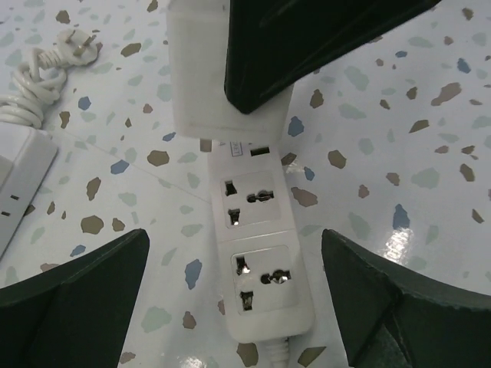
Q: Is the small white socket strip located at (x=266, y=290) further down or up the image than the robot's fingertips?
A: down
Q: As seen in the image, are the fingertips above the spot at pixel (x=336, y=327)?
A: yes
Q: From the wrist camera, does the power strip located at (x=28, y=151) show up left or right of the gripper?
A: left
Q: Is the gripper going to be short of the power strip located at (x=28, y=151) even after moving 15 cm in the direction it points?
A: no
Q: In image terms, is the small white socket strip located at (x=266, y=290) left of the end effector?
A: no
